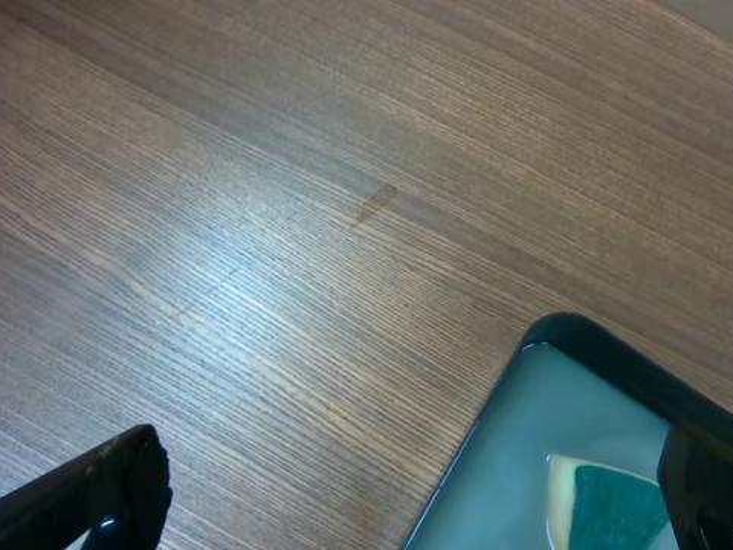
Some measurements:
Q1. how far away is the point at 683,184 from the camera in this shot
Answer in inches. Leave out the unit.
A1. 12.0

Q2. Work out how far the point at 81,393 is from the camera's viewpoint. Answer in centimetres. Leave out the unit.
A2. 26.1

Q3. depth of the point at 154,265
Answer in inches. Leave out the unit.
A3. 11.1

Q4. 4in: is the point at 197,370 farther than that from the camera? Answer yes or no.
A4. Yes

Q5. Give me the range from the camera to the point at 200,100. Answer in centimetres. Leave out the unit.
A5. 31.5

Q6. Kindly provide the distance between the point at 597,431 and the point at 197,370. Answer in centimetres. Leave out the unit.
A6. 21.3

